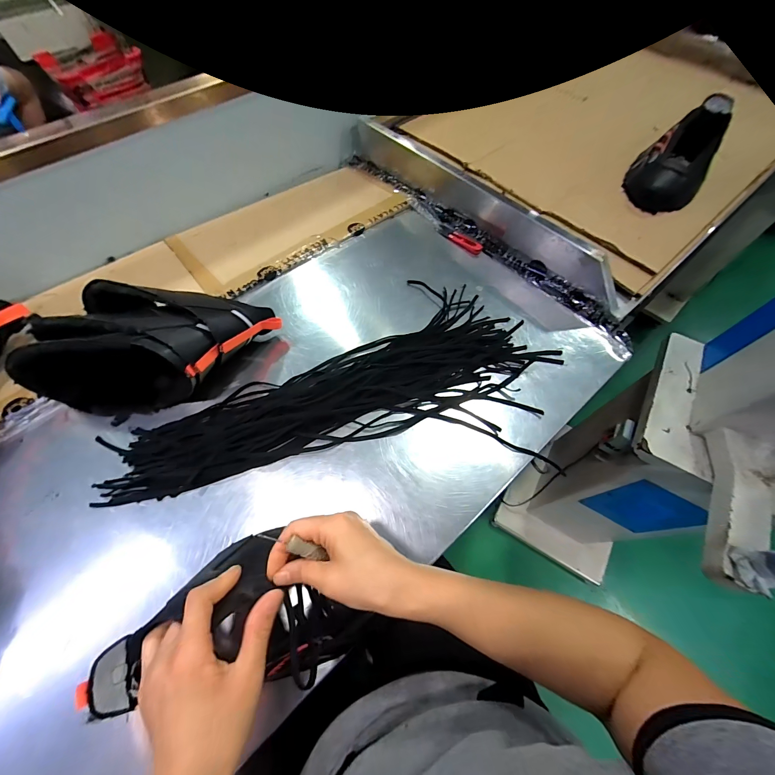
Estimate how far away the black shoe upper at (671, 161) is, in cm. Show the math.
Edge pixels: (625, 195), (734, 102)
Real span ≈ 25.6 cm
Span in the image = √((734 - 625)² + (195 - 102)²) = 143 px
Focal length ≈ 330 px
Distance = focal length · real span / span in the image = 330 · 25.6 / 143 = 59.1 cm
